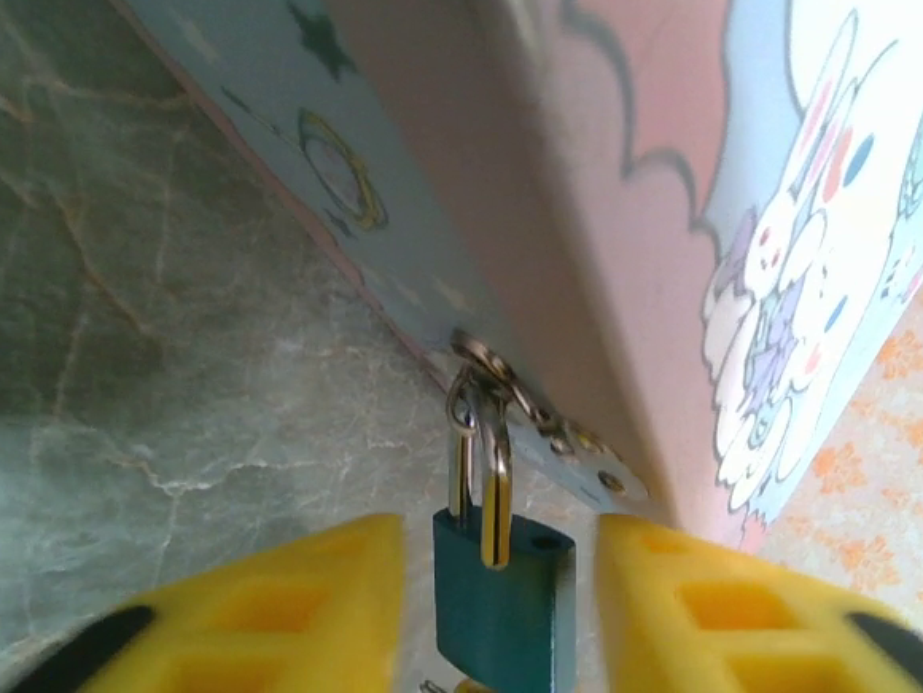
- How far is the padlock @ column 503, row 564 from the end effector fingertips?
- Around 0.4 cm, I'd say.
